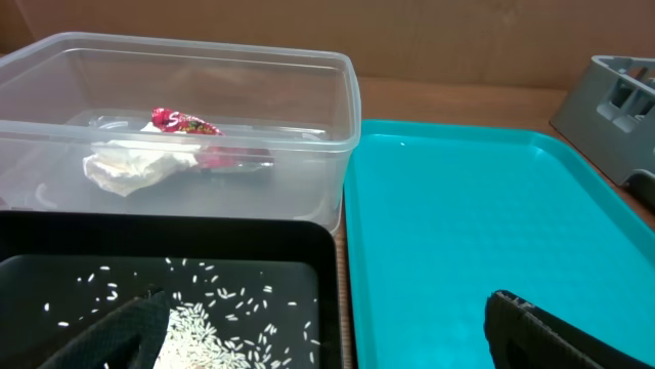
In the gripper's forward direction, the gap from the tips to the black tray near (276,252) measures 14.8 cm.
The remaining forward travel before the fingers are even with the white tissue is 17.2 cm.
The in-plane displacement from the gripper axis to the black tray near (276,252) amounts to 4.2 cm to the left and 9.5 cm down.
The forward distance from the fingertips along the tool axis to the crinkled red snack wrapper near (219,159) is 15.9 cm.
